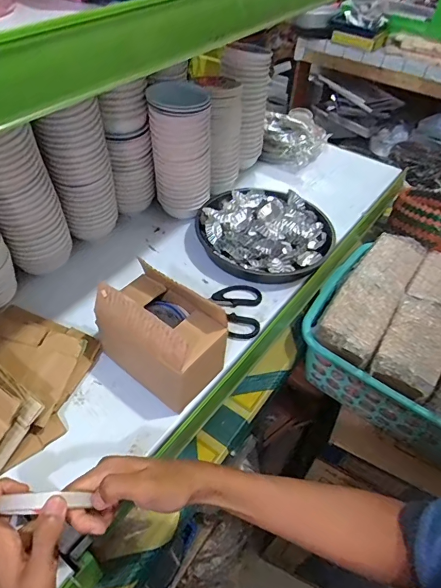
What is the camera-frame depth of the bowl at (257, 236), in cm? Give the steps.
Edges: (197, 235), (335, 235)
True size across the view ≈ 21.9 cm
Apparent size = 335 − 197 = 138 px
Focal length ≈ 410 px
Distance = focal length × true size ÷ apparent size = 410 × 21.9 ÷ 138 = 65.1 cm
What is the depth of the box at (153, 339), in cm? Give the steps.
Edges: (99, 283), (214, 378)
True size across the view ≈ 16.9 cm
Apparent size = √((214 − 99)² + (378 − 283)²) = 149 px
Distance = focal length × true size ÷ apparent size = 410 × 16.9 ÷ 149 = 46.5 cm
